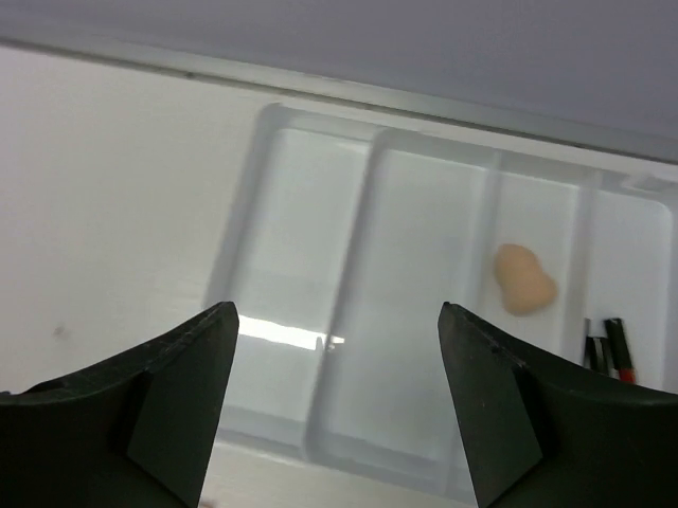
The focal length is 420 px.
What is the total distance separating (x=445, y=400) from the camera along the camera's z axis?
0.320 meters

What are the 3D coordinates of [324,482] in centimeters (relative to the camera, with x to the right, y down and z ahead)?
(-0.8, 17.4, 31.4)

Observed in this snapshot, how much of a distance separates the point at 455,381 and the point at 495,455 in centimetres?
3.3

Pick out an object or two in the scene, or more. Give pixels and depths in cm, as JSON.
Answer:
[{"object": "sponge", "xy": [524, 279], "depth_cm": 31.0}, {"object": "white tray", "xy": [266, 118], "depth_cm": 35.7}]

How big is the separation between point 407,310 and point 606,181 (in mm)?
196

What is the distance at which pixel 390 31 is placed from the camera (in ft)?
1.068

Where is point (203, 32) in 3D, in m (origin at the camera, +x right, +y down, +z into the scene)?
(-0.120, -0.202, 0.379)

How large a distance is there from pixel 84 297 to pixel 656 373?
46.6cm

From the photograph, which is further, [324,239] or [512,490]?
[324,239]

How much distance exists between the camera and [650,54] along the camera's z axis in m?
0.291

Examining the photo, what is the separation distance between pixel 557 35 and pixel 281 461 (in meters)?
0.374

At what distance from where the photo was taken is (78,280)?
0.357 m

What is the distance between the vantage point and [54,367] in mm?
342

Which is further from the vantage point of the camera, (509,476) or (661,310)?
(661,310)

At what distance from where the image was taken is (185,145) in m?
0.380

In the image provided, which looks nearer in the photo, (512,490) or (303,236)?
(512,490)

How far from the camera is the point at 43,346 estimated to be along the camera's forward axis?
34.6 cm

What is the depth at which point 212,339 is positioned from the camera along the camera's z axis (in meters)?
0.122
